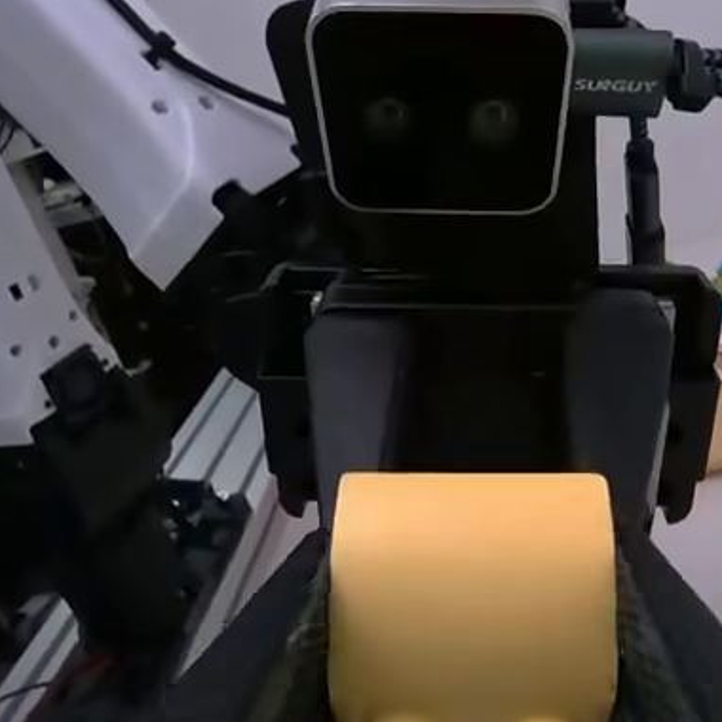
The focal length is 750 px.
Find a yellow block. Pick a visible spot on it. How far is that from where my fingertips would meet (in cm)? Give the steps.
Where the fingertips would meet: pixel (477, 570), depth ≈ 9.5 cm
Yellow block: pixel (472, 582), depth ≈ 7.9 cm
Ahead = object depth - fingertip depth = 7.9 - 9.5 = -1.6 cm
Right of the fingertips ≈ -0.1 cm
Down from the fingertips ≈ -0.4 cm
Distance = √(ahead² + right² + down²) = √((-1.6)² + (-0.1)² + (-0.4)²) = 1.7 cm
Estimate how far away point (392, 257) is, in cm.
16.0
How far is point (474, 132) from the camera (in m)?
0.12
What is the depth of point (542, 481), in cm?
8.8
